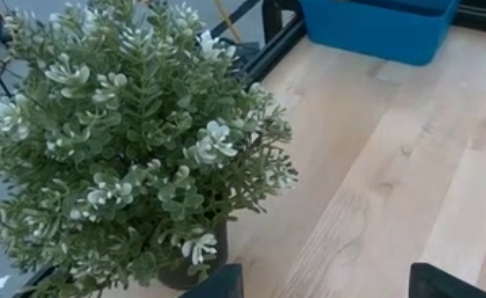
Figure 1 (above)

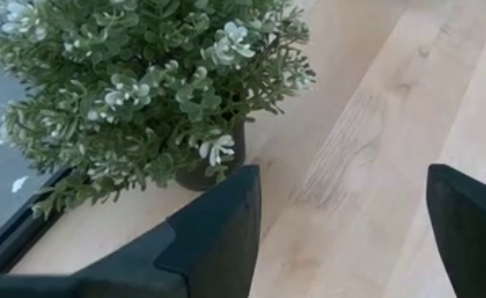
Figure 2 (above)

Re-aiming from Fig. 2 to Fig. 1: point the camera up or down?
Up
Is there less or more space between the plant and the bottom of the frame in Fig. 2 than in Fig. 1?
More
